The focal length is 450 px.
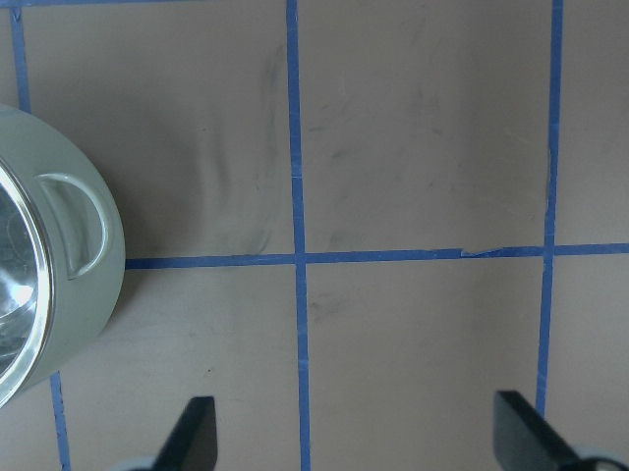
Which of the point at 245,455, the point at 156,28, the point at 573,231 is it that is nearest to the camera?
the point at 156,28

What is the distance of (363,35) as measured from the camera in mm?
399

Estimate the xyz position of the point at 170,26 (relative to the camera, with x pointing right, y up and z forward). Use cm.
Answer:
(-13.1, 18.1, 39.6)

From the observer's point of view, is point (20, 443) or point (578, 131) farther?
point (20, 443)

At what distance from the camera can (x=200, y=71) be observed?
40.2cm

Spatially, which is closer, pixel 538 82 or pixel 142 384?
pixel 538 82

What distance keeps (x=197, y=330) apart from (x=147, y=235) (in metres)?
0.101

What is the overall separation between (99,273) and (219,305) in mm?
119

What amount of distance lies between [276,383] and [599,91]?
0.405 metres

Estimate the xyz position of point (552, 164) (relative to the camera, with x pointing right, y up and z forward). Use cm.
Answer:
(21.4, 6.3, 41.8)

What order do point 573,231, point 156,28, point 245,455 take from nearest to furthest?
point 156,28 < point 573,231 < point 245,455

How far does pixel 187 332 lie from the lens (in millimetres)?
437

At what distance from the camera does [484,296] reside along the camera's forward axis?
436 mm

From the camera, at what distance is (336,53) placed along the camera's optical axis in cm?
40.1

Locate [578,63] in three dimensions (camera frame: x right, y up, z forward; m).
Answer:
(0.231, 0.152, 0.405)

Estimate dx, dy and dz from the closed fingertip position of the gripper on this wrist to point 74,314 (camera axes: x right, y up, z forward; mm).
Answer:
(-191, 0, 173)

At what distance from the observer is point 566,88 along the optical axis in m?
0.408

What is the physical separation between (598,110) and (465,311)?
8.68 inches

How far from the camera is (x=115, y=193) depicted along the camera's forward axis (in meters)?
0.417

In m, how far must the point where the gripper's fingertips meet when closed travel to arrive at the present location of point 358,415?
0.318

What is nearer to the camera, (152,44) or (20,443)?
(152,44)

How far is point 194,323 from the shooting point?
1.430ft

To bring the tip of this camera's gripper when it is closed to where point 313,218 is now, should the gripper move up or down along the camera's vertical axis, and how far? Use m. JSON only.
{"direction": "up", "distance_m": 0.073}

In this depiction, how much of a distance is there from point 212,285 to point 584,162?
0.364 metres

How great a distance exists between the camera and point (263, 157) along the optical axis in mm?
414

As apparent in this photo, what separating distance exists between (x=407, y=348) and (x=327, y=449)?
132 millimetres

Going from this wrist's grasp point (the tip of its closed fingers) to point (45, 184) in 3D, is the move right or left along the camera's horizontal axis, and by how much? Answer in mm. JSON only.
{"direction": "left", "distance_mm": 195}
